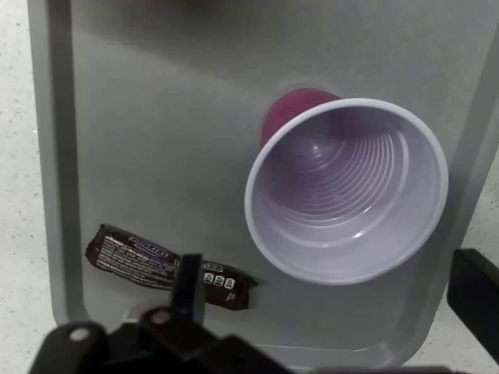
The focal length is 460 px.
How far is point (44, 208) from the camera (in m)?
0.320
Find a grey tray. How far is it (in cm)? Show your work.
Position in the image: (162, 70)
Edges: (43, 182), (482, 182)
Size in the image = 482 - 43 = 439 px
True size ~ 30.4 cm
Depth = focal length * true size / size in the image = 460 * 30.4 / 439 = 31.9 cm
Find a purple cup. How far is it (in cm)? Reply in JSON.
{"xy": [346, 191], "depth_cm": 28.3}
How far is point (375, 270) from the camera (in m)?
0.228
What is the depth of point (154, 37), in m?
0.288
